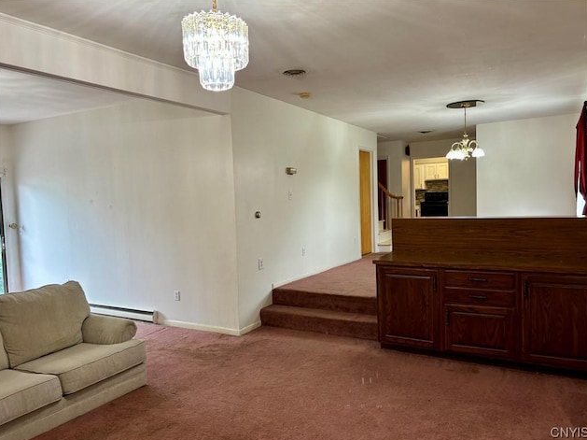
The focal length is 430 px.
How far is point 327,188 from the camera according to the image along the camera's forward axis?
6639 millimetres

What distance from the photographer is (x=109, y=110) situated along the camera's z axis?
5541 millimetres

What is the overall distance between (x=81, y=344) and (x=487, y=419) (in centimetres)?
305

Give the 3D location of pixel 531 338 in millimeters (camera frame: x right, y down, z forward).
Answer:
(1931, 962, 3521)

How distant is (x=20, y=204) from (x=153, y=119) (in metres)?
3.07

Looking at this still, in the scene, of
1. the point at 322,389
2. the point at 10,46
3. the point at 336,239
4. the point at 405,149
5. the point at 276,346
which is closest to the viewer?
the point at 10,46

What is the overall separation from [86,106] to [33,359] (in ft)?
11.4

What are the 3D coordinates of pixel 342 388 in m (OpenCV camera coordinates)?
(0.38, 1.32, 3.41)

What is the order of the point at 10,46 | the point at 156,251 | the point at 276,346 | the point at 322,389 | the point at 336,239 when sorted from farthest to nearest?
1. the point at 336,239
2. the point at 156,251
3. the point at 276,346
4. the point at 322,389
5. the point at 10,46

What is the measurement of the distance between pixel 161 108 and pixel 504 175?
5.68 meters

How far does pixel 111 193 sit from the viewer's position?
221 inches

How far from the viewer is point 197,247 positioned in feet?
16.2

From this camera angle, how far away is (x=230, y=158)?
4654 millimetres

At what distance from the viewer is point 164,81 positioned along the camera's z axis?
388 cm

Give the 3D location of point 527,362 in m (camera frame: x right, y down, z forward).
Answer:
(1.92, 1.17, 3.56)

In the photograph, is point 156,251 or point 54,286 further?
point 156,251

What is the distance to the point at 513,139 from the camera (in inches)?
289

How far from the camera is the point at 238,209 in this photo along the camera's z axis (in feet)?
15.5

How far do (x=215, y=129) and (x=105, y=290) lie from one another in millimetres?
2731

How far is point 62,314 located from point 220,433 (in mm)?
1618

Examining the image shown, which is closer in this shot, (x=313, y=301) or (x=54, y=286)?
(x=54, y=286)

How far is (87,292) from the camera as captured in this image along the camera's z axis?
19.5 feet

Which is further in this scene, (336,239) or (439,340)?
(336,239)
